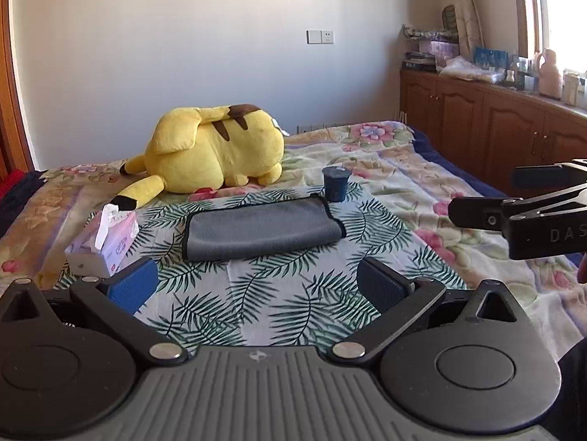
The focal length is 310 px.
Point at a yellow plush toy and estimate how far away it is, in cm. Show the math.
Position in the image: (210, 149)
Endpoints: (188, 107), (203, 191)
Span in pixels = √((203 − 188)² + (191 − 107)²) = 85 px
Actual span ≈ 22.9 cm
Distance = focal length × actual span ÷ span in pixels = 310 × 22.9 ÷ 85 = 83.5 cm
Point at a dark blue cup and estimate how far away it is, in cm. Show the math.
Position in the image: (335, 184)
Endpoints: (336, 166), (336, 202)
Span in pixels = 202 − 166 = 36 px
Actual span ≈ 8.2 cm
Distance = focal length × actual span ÷ span in pixels = 310 × 8.2 ÷ 36 = 70.6 cm
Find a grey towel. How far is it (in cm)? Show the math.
Position in the image: (260, 227)
Endpoints: (182, 241), (338, 219)
Span in pixels = √((338 − 182)² + (241 − 219)²) = 158 px
Actual span ≈ 29.1 cm
Distance = focal length × actual span ÷ span in pixels = 310 × 29.1 ÷ 158 = 57.1 cm
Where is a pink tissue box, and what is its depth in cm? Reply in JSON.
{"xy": [108, 244], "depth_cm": 47.9}
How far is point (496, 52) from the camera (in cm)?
122.3
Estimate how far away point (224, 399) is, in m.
0.046
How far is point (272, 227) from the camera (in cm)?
58.4
